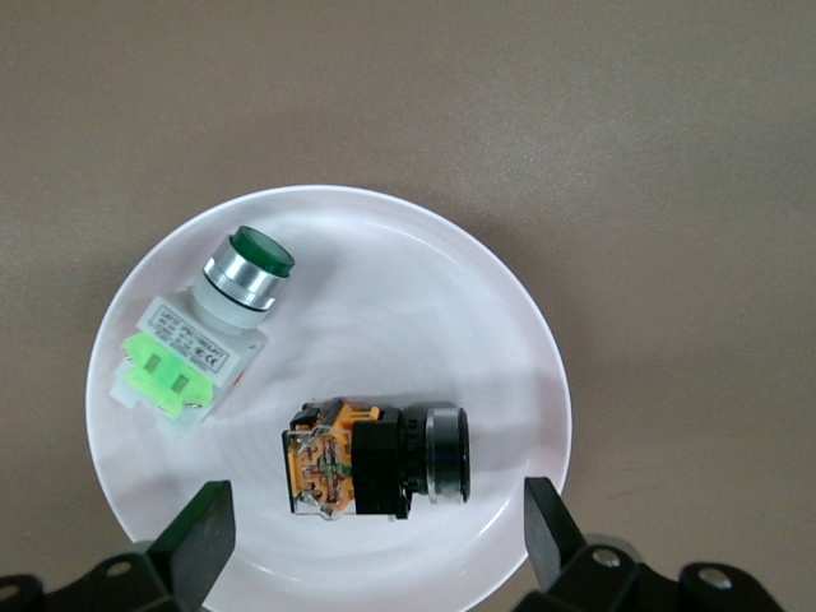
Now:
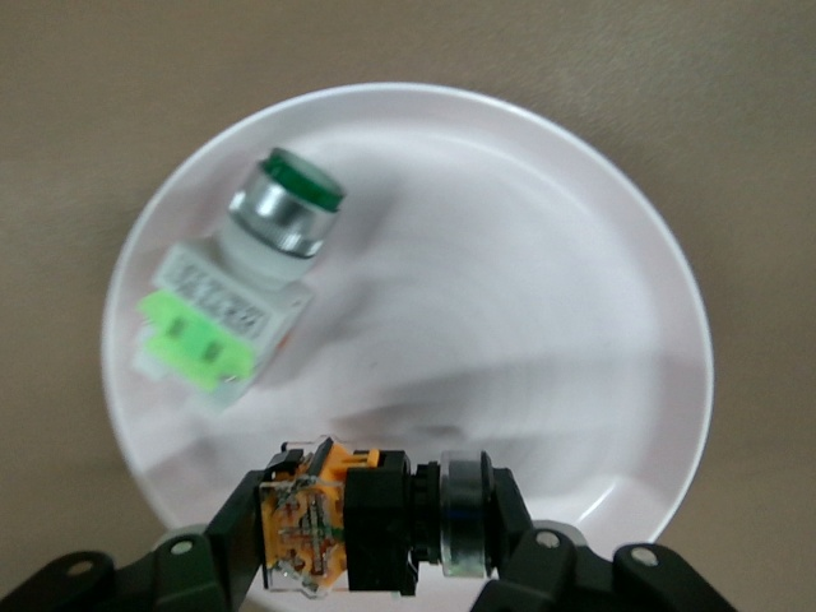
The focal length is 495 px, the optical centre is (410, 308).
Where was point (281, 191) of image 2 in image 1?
[244, 259]
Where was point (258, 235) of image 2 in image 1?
[223, 291]
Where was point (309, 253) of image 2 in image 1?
[263, 307]
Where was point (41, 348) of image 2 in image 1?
[26, 378]
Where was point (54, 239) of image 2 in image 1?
[50, 286]
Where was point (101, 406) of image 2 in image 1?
[75, 430]
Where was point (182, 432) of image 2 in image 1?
[147, 454]
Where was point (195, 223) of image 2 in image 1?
[173, 280]
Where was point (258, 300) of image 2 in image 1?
[220, 343]
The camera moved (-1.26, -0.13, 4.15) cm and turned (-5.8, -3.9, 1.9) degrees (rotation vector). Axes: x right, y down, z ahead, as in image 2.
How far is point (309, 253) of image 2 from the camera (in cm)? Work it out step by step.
Same point in image 1: (263, 307)
Lens distortion: small
With the camera's turn undone = (263, 307) rotated by (5.8, 3.9, -1.9) degrees = (298, 261)
Disparity in x = 298 - 309 = -11 px
Pixels from centre = 298 - 410 = -112 px
Depth = (focal length · move right - pixels from centre · move ahead) / disparity = (495 · (-1.26) - (-112) · 4.15) / (-11) = (-623.7 - (-464.8)) / (-11) = -158.9 / (-11) = 14.4 cm
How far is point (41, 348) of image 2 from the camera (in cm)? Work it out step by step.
Same point in image 1: (26, 378)
Lens distortion: small
With the camera's turn undone = (26, 378) rotated by (5.8, 3.9, -1.9) degrees = (82, 337)
Disparity in x = 82 - 41 = 41 px
Pixels from centre = 82 - 410 = -328 px
Depth = (focal length · move right - pixels from centre · move ahead) / disparity = (495 · (-1.26) - (-328) · 4.15) / 41 = (-623.7 - (-1361.2)) / 41 = 737.5 / 41 = 18.0 cm
